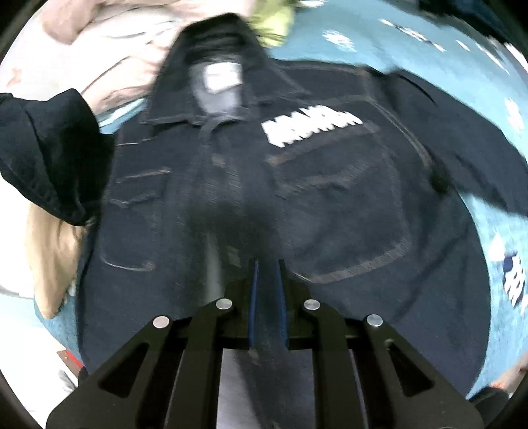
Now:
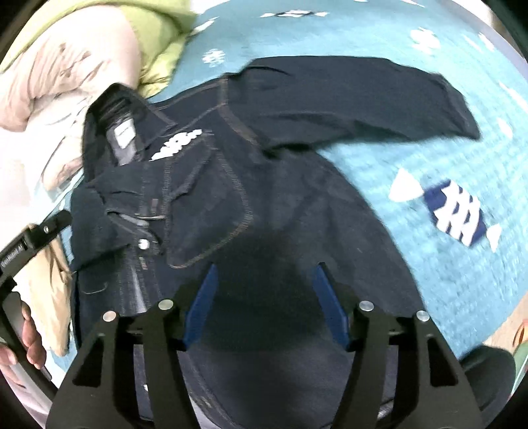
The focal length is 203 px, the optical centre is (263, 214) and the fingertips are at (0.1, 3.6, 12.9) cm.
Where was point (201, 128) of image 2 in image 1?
[356, 116]
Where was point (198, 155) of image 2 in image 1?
[367, 150]
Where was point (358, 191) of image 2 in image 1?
[480, 243]
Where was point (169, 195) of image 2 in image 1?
[315, 181]
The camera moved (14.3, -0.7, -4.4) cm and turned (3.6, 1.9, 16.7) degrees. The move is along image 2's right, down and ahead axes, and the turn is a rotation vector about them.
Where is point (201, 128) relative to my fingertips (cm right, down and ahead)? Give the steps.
Match in image 1: (356, 116)
Lens distortion: too large to triangulate
Estimated depth ~ 23.8 cm
Right of the camera ~ -8.1 cm
Down from the camera ~ -11.2 cm
Offset = (right, down, depth) - fingertips = (-8.1, -11.2, 23.8) - (0.1, 3.6, 12.9) = (-8.2, -14.8, 10.9) cm
Between the fingers? no
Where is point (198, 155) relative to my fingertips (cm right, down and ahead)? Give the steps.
Match in image 1: (367, 150)
Lens distortion: too large to triangulate
Estimated depth ~ 22.2 cm
Right of the camera ~ -7.6 cm
Down from the camera ~ -6.9 cm
Offset = (right, down, depth) - fingertips = (-7.6, -6.9, 22.2) - (0.1, 3.6, 12.9) = (-7.7, -10.5, 9.3) cm
Between the fingers? no
